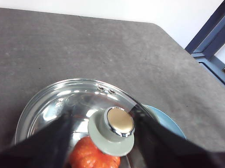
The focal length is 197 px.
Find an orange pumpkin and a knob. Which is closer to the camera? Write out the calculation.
Orange pumpkin: pixel (92, 162), depth ~ 29.6 cm
Knob: pixel (116, 127), depth ~ 24.7 cm
Comparison: 24.7 < 29.6
Closer: knob
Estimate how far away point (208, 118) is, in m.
0.69
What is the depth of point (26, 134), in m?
0.27
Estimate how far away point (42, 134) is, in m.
0.09
